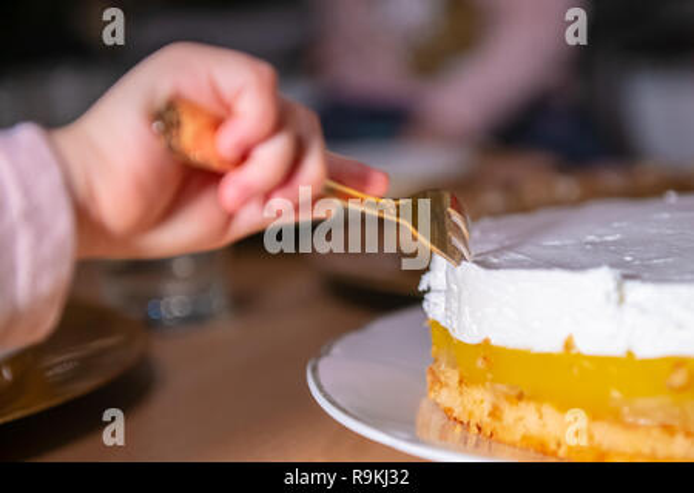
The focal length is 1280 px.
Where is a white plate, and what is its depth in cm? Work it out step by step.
Pixel: (394, 390)
Opposite edges: (329, 344), (539, 458)
Span in the image = sqrt((539 - 329)^2 + (458 - 344)^2) = 239 px
Physical span ≈ 10.2 cm
Distance from the camera = focal length * physical span / span in the image = 1280 * 10.2 / 239 = 54.6 cm
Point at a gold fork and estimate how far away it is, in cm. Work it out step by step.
Pixel: (406, 213)
Opposite edges: (156, 120), (468, 238)
Span in the image = sqrt((468 - 156)^2 + (238 - 120)^2) = 334 px
Physical span ≈ 13.7 cm
Distance from the camera = focal length * physical span / span in the image = 1280 * 13.7 / 334 = 52.5 cm
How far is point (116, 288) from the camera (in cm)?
80.0
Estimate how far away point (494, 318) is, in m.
0.502
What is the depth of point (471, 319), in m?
0.513
